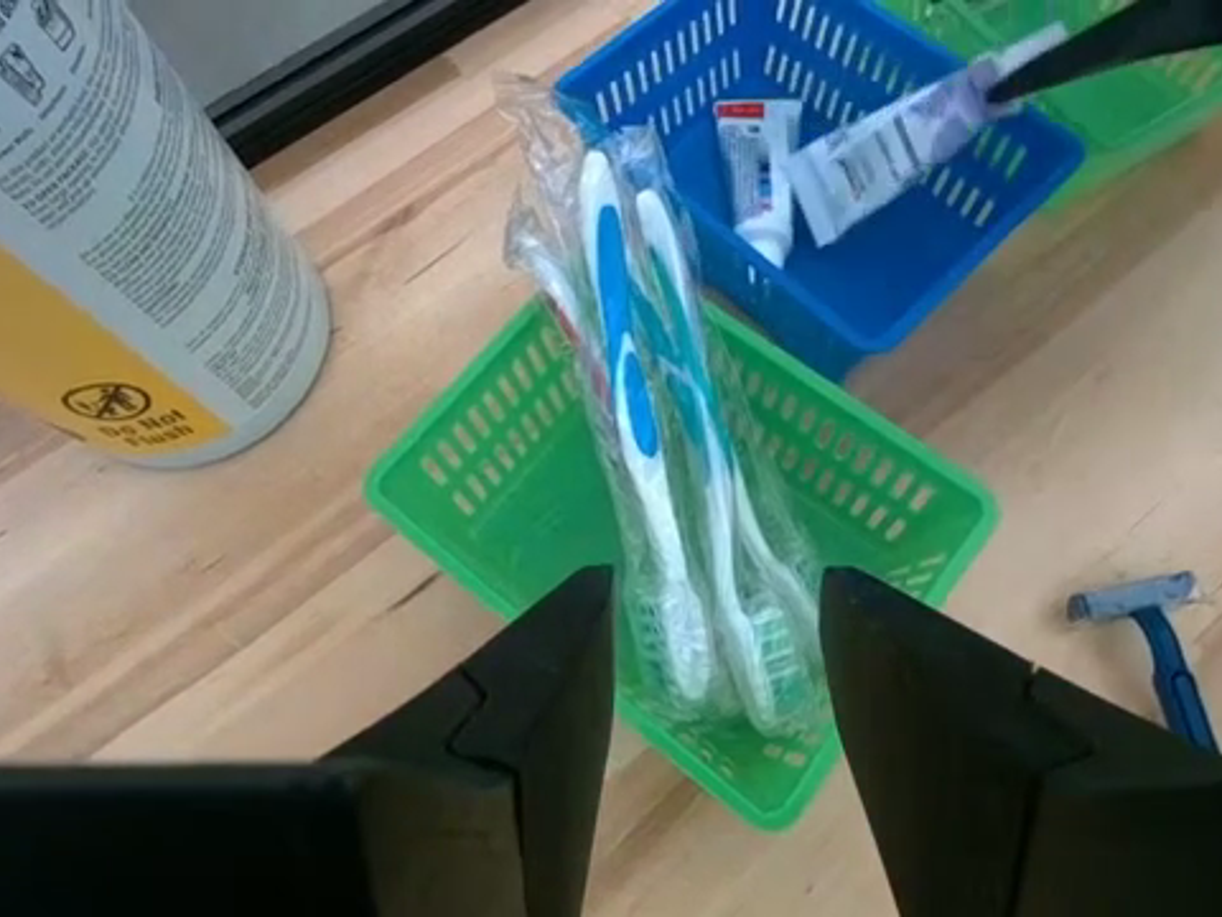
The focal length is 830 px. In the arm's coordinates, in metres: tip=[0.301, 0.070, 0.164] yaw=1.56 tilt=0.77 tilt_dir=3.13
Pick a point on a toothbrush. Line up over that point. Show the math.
Toothbrush: pixel (673, 625)
Going straight down, the gripper lands at: (685, 728)
Gap right in the picture ≈ -0.003 m
Gap up in the picture ≈ 0.028 m
Picture right, in the arm's axes = (cos(yaw), sin(yaw)) = (cos(1.56), sin(1.56)) = (0.011, 1.000)
Picture up, in the arm's axes = (-sin(yaw), cos(yaw)) = (-1.000, 0.011)
Move = gap right × picture right + gap up × picture up = -0.003 × (0.011, 1.000) + 0.028 × (-1.000, 0.011) = (-0.028, -0.003) m
New position = tip + move = (0.301, 0.070) + (-0.028, -0.003) = (0.273, 0.067) m
Length of the move = √((-0.028)² + (-0.003)²) = 0.028 m
Lined up before moving (within 0.02 m)? 0.028 ≥ 0.02, so no
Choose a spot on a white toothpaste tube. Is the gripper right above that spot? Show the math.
White toothpaste tube: pixel (757, 126)
Going straight down, the gripper lands at: (685, 728)
Gap right in the picture ≈ 0.035 m
Gap up in the picture ≈ 0.239 m
Picture right, in the arm's axes = (cos(yaw), sin(yaw)) = (cos(1.56), sin(1.56)) = (0.011, 1.000)
Picture up, in the arm's axes = (-sin(yaw), cos(yaw)) = (-1.000, 0.011)
Move = gap right × picture right + gap up × picture up = 0.035 × (0.011, 1.000) + 0.239 × (-1.000, 0.011) = (-0.239, 0.038) m
New position = tip + move = (0.301, 0.070) + (-0.239, 0.038) = (0.062, 0.108) m
Length of the move = √((-0.239)² + 0.038²) = 0.242 m
Lined up (within 0.02 m)? 0.242 ≥ 0.02, so no
